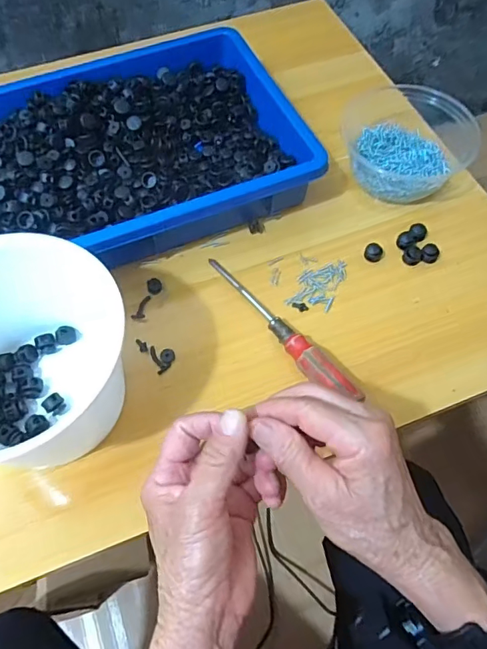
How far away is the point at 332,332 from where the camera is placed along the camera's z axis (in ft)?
1.47

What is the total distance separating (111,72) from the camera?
0.54m

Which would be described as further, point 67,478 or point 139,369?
point 139,369

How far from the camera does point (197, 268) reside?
47.9 centimetres

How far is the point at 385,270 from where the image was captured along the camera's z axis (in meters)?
0.48

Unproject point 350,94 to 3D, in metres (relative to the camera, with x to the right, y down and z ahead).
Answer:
(0.135, -0.291, 0.617)

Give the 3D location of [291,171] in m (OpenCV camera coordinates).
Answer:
(0.046, -0.146, 0.466)

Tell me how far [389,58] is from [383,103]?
532 mm

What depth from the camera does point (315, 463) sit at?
27.1 centimetres

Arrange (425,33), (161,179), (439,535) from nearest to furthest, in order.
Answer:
(439,535), (161,179), (425,33)

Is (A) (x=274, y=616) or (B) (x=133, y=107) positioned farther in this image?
(A) (x=274, y=616)

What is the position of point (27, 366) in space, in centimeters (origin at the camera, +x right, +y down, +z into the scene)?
(-18.5, 3.6, 41.6)

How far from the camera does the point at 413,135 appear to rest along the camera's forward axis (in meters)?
0.55

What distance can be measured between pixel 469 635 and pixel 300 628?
0.58 meters

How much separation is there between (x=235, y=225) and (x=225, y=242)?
21 mm

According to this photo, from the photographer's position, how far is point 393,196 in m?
0.50

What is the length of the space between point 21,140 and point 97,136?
0.07 meters

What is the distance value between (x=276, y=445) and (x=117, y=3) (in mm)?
770

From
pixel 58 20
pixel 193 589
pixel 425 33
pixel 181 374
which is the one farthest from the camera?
pixel 425 33

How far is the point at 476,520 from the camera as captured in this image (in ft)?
2.57

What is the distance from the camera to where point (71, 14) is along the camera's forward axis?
737 mm

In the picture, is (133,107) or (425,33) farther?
(425,33)

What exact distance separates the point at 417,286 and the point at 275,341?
0.512 feet
